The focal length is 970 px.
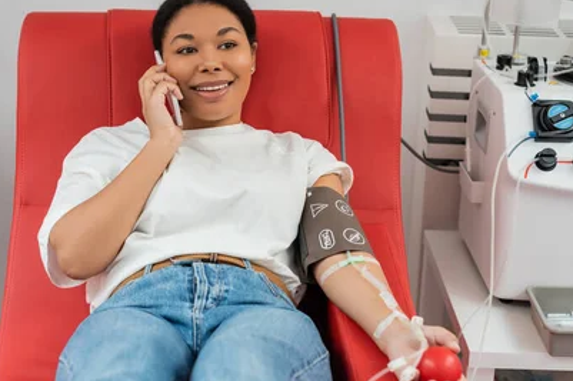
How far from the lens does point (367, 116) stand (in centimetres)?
193

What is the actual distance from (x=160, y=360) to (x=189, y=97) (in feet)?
1.75

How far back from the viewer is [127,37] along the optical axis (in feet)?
6.19

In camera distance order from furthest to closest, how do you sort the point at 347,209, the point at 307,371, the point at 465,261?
1. the point at 465,261
2. the point at 347,209
3. the point at 307,371

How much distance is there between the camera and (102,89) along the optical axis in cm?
188

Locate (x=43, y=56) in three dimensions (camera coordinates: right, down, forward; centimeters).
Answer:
(-47, -26, 186)

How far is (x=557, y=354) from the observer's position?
5.67 feet

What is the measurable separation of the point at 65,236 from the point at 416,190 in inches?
44.2

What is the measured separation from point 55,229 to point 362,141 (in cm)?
65

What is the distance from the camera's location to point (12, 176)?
241 centimetres

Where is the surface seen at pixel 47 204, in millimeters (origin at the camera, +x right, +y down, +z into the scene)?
(-459, 28, 1865)

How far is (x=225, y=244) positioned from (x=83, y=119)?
427mm

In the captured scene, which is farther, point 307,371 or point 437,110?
point 437,110

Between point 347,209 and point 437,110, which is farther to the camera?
point 437,110

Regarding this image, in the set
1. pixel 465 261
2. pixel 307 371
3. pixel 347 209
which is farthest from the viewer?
pixel 465 261

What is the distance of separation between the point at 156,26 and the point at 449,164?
84cm

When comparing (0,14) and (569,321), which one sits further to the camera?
(0,14)

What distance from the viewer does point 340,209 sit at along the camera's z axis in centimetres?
171

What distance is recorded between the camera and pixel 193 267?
1.61 m

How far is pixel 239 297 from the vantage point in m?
1.59

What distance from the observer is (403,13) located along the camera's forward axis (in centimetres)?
235

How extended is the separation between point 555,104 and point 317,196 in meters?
0.46

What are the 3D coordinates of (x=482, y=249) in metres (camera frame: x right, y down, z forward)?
(0.39, 0.12, 1.95)
